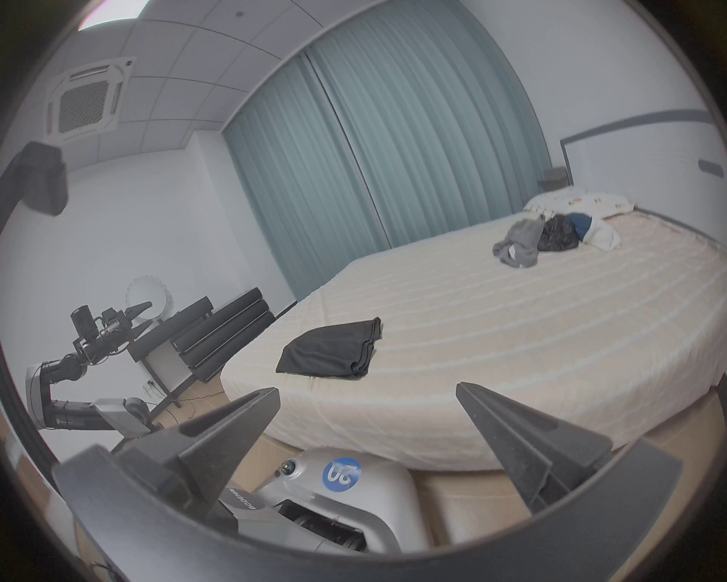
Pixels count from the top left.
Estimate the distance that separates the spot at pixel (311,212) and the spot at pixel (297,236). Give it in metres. 0.375 m.
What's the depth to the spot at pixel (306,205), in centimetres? 208.1 cm.
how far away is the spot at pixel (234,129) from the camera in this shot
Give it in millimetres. 1904 mm.
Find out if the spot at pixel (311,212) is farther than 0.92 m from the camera Yes.
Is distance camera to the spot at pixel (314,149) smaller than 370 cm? Yes.
